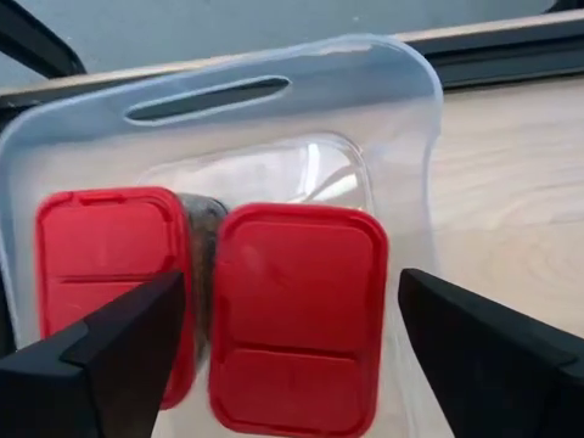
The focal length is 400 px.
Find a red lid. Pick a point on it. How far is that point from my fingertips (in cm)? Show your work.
Where the fingertips would meet: at (289, 291), depth ≈ 11.0 cm
Red lid: at (302, 253), depth ≈ 10.6 cm
Forward = object depth − fingertip depth = 10.6 − 11.0 = -0.4 cm
Right of the fingertips ≈ 0.3 cm
Down from the fingertips ≈ -1.1 cm
Total distance = √(forward² + right² + down²) = √((-0.4)² + 0.3² + (-1.1)²) = 1.2 cm
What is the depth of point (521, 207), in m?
0.182
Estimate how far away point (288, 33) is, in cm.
19.0
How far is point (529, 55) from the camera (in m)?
0.175
